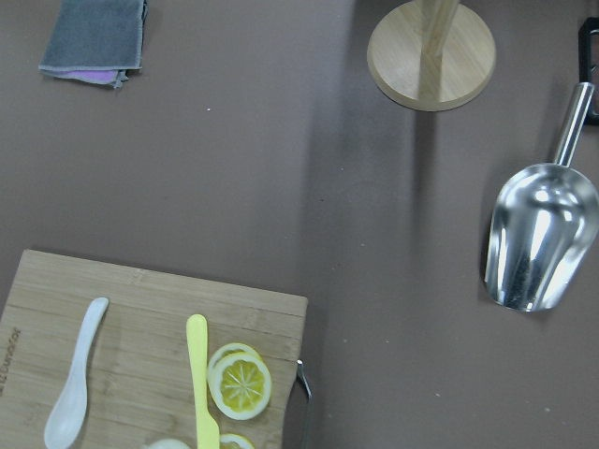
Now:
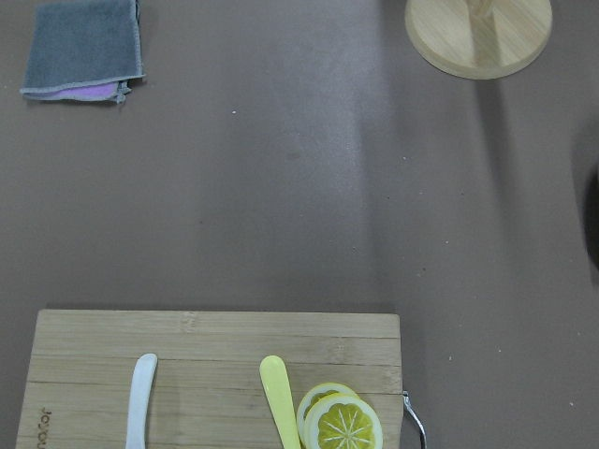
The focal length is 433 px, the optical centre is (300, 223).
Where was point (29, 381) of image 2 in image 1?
[8, 304]
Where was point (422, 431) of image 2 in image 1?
[309, 394]
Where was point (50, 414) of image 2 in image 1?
[19, 333]
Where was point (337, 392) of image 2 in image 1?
[243, 351]
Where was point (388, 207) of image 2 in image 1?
[321, 208]
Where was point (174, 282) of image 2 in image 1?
[135, 244]
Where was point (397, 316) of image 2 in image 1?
[305, 298]
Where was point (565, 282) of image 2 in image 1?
[454, 294]
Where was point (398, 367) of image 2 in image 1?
[298, 340]
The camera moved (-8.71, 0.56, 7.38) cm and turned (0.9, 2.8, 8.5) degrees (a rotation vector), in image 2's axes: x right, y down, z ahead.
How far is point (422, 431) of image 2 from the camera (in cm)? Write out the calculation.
Match in image 1: (309, 394)
Lens distortion: small
Without the rotation = (309, 394) rotated by (-0.9, -2.8, -8.5) degrees = (314, 400)
Shift in x = 314 − 422 = -108 px
Pixels from centre = 314 − 300 = 14 px
Depth = (focal length × move right − pixels from centre × move ahead) ÷ shift = (433 × (-8.71) − 14 × 7.38) ÷ (-108) = (-3771.43 − 103.32) ÷ (-108) = -3874.75 ÷ (-108) = 35.9 cm
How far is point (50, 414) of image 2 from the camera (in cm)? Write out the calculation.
Match in image 1: (19, 333)
Lens distortion: small
Without the rotation = (19, 333) rotated by (-0.9, -2.8, -8.5) degrees = (7, 388)
Shift in x = 7 − 50 = -43 px
Pixels from centre = 7 − 300 = -293 px
Depth = (focal length × move right − pixels from centre × move ahead) ÷ shift = (433 × (-8.71) − (-293) × 7.38) ÷ (-43) = (-3771.43 − (-2162.34)) ÷ (-43) = -1609.09 ÷ (-43) = 37.4 cm
